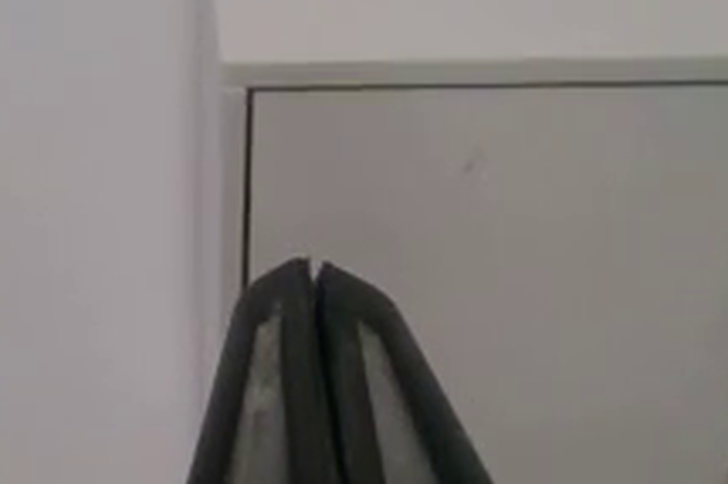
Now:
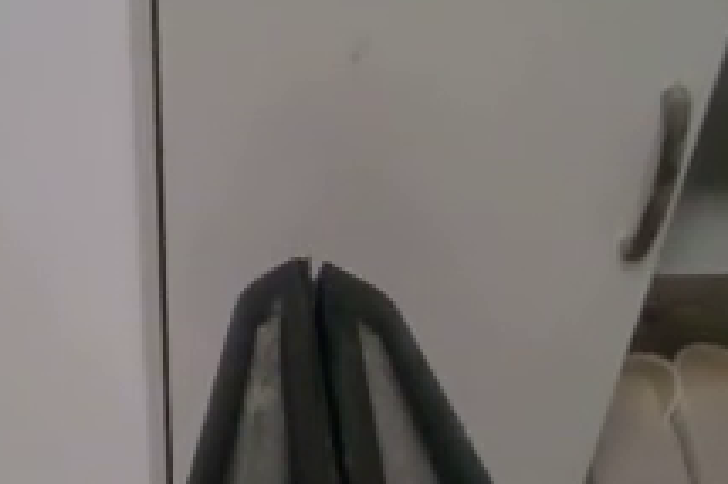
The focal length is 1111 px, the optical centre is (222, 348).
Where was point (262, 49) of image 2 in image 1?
[364, 162]
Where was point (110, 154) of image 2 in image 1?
[153, 221]
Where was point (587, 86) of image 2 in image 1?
[716, 193]
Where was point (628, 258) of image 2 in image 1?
out of view
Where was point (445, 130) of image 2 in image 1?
[557, 241]
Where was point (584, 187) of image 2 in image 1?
[703, 297]
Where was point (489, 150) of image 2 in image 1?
[604, 261]
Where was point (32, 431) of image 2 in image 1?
out of view
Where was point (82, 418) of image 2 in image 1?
out of view
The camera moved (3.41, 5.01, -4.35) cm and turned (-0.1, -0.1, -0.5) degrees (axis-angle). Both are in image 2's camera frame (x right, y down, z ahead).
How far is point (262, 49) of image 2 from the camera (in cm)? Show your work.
Match in image 1: (364, 162)
Lens distortion: small
With the camera's turn undone = (364, 162) rotated by (0.1, 0.1, 0.5) degrees = (368, 161)
Shift in y = 161 - 49 = 112 px
Pixels from centre = 161 - 348 = -187 px
Depth = (focal length * move down - pixels from centre * move ahead) / shift = (1111 * 5.01 - (-187) * (-4.35)) / 112 = (5566.11 - 813.45) / 112 = 4752.66 / 112 = 42.4 cm
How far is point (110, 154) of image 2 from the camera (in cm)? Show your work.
Match in image 1: (153, 221)
Lens distortion: small
With the camera's turn undone = (153, 221) rotated by (0.1, 0.1, 0.5) degrees = (156, 218)
Shift in y = 218 - 154 = 64 px
Pixels from centre = 218 - 348 = -130 px
Depth = (focal length * move down - pixels from centre * move ahead) / shift = (1111 * 5.01 - (-130) * (-4.35)) / 64 = (5566.11 - 565.5) / 64 = 5000.61 / 64 = 78.1 cm
